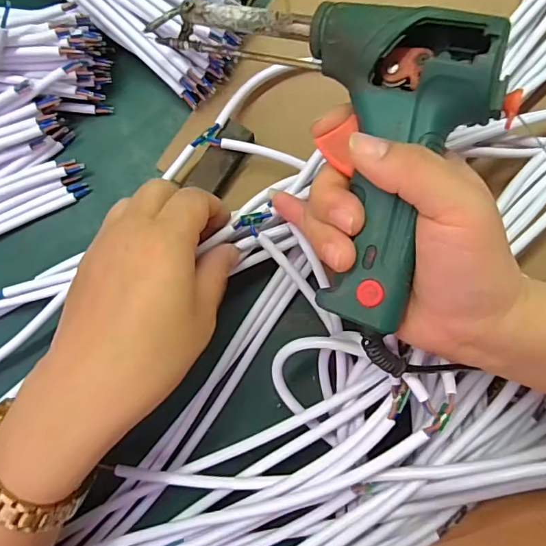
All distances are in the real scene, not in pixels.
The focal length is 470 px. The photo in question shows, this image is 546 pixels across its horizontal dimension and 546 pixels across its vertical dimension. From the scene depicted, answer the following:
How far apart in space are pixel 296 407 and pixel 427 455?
0.250 feet

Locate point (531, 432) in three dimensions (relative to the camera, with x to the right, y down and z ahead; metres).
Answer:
(0.156, 0.093, 0.298)

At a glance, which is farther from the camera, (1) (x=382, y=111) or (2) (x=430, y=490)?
(2) (x=430, y=490)

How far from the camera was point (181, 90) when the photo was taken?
0.991 ft

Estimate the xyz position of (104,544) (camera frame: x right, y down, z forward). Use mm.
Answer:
(-104, 165, 313)

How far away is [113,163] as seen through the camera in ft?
1.06

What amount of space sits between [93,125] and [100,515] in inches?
9.99

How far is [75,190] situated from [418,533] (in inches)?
11.79

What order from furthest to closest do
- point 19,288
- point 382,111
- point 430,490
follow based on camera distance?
1. point 19,288
2. point 430,490
3. point 382,111

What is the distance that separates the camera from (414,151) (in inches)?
7.34

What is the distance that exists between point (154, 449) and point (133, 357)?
0.446 feet

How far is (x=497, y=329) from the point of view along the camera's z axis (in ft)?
0.68

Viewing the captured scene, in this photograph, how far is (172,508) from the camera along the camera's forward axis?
0.32 metres

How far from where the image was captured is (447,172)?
0.612ft

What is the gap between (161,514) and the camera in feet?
1.04

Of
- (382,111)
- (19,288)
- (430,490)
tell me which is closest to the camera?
(382,111)

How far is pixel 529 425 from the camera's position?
0.30 metres

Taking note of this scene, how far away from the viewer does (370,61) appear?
201 millimetres

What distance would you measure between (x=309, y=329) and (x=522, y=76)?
21.9 centimetres

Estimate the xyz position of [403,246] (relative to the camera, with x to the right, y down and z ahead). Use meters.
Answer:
(0.057, -0.013, 0.207)

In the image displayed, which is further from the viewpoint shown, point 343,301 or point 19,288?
point 19,288

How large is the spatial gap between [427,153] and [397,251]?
44 mm
